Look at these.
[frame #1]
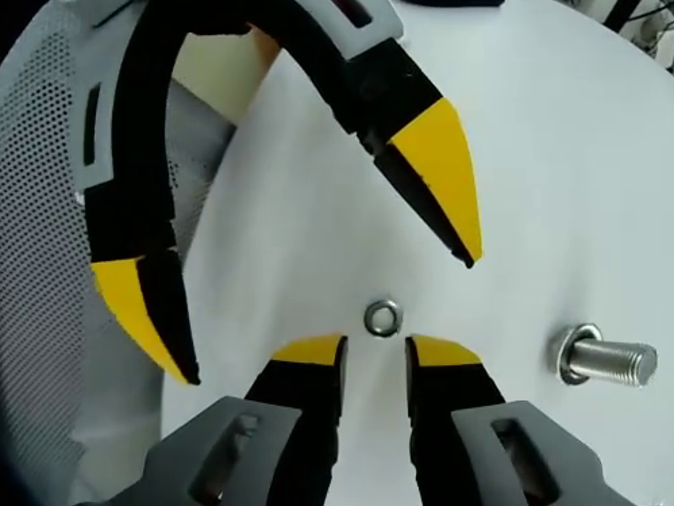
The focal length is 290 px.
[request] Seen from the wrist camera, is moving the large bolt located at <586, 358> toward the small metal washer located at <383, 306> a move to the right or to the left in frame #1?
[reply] Left.
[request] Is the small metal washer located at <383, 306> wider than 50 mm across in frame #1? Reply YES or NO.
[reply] NO.
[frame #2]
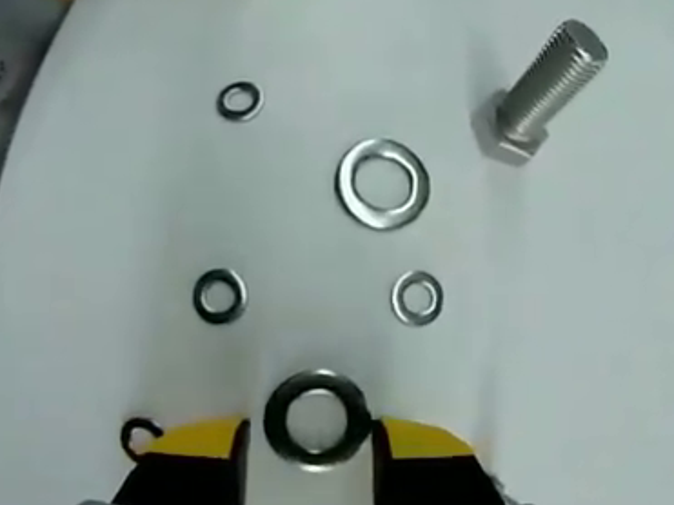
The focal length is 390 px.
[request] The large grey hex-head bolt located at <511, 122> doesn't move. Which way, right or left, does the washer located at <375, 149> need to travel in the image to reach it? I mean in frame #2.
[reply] Right.
